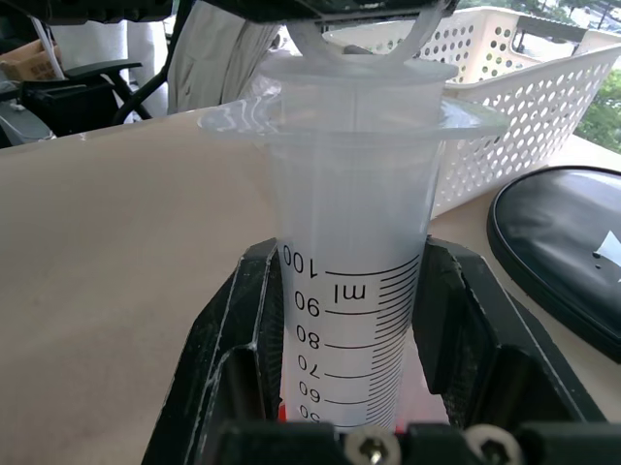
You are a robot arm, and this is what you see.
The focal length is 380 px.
From the lens, pixel column 312, row 304 is about 8.3cm away.
Between the syringe at column 353, row 291 and the white perforated basket at column 525, row 108, the one more in the foreground is the syringe.
Of pixel column 374, row 98 and pixel column 22, row 450, the camera is closer to pixel column 374, row 98.
From the lens, pixel column 114, row 346 is about 23.7cm away.
The white perforated basket at column 525, row 108 lies at a distance from the syringe at column 353, row 291 of about 31.4cm.
